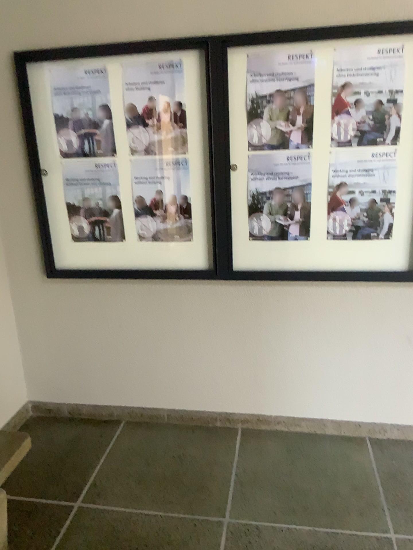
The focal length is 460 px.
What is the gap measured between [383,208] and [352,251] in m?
0.25

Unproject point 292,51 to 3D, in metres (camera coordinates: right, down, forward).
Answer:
(0.38, -0.96, 2.02)

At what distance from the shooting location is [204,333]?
249 cm

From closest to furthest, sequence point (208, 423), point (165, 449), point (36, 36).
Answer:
1. point (36, 36)
2. point (165, 449)
3. point (208, 423)

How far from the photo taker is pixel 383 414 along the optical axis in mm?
2445

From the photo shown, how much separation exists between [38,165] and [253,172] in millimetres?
1104

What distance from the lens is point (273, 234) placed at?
2271 mm

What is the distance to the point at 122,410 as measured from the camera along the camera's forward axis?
8.84 ft

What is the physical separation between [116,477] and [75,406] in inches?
26.2

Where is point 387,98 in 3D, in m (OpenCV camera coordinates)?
(0.80, -0.75, 2.01)

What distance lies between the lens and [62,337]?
2650mm

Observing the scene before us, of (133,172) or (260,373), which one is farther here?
(260,373)

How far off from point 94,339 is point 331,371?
1.32 metres

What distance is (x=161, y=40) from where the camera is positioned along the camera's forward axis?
2092mm

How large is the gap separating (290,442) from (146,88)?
76.3 inches

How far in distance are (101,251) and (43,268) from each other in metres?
0.37

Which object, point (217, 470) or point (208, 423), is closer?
point (217, 470)

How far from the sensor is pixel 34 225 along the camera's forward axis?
250cm

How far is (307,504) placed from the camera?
6.57 ft

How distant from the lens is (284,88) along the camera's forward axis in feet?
6.80

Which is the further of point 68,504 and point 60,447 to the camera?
point 60,447

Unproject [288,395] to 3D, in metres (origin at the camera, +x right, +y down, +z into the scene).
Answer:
(0.45, 0.69, 2.51)

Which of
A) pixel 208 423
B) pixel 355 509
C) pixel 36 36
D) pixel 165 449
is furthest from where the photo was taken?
pixel 208 423
